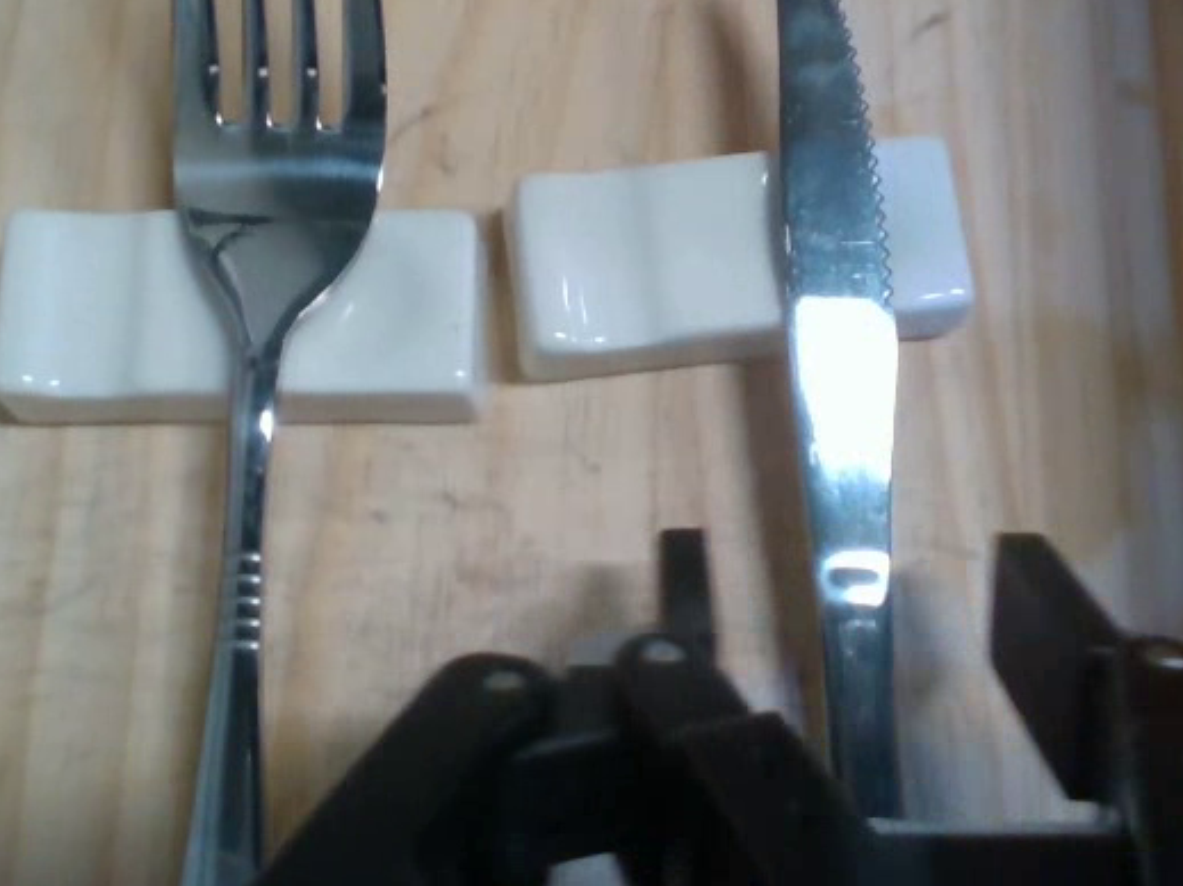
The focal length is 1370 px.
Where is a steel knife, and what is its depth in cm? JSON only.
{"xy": [828, 288], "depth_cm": 22.6}
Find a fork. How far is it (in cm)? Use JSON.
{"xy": [272, 171], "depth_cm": 21.9}
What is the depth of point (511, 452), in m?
0.23
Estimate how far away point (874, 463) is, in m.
0.22
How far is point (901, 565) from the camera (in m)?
0.23
